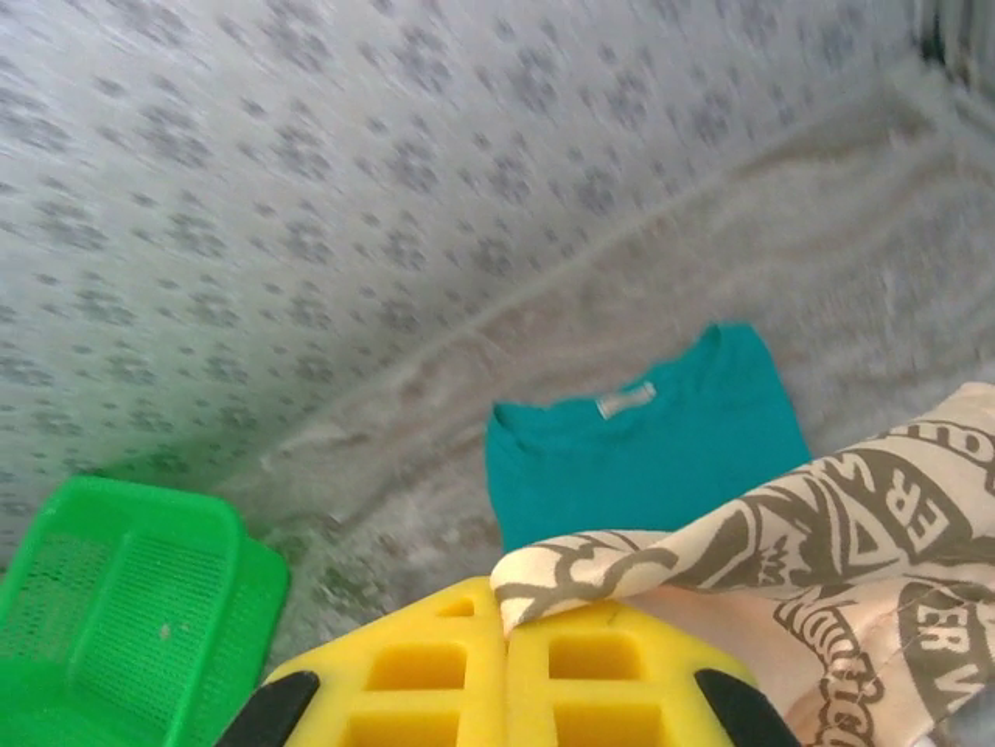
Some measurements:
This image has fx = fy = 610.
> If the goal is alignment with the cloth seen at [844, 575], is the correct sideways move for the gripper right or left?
Right
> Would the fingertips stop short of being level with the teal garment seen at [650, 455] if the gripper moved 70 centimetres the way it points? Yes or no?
No
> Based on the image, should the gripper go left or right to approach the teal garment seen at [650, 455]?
Right
